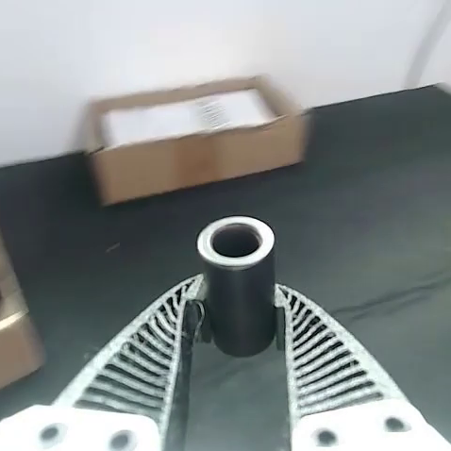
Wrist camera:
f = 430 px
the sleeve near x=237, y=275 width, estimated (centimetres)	2
